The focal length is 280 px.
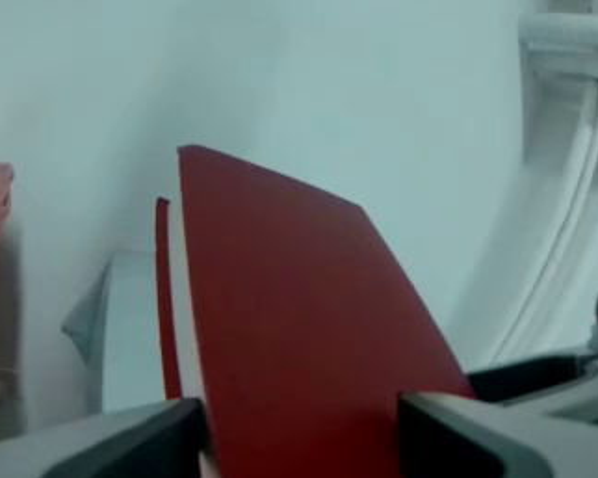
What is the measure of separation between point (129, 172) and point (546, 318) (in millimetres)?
1551

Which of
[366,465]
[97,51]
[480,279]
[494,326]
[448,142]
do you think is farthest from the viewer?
[480,279]

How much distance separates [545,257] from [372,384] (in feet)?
4.52

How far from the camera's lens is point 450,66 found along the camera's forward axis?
75.1 cm

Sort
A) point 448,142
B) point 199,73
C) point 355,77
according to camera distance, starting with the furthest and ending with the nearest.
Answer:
point 448,142, point 355,77, point 199,73

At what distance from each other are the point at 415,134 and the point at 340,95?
295mm

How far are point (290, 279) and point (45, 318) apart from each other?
59.2 centimetres

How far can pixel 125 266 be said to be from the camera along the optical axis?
0.43 meters

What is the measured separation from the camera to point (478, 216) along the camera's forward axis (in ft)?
3.83

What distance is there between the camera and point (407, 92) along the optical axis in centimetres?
69.7

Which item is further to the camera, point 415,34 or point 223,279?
point 415,34

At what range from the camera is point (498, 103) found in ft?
3.17

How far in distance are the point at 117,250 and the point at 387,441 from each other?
1.757 ft

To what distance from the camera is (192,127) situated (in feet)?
1.54

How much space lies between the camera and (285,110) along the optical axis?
1.798ft

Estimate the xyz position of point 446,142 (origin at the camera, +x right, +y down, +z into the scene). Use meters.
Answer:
(0.491, -0.329, 0.858)

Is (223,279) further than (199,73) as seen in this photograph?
No

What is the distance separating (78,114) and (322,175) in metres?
0.50

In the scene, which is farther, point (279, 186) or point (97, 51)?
point (97, 51)

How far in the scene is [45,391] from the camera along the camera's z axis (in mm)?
437

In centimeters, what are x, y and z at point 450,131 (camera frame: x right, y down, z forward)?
(50.2, -36.6, 84.7)

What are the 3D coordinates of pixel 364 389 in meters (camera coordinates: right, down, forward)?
(0.024, 0.054, 0.091)

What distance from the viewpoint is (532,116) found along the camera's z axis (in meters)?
1.19
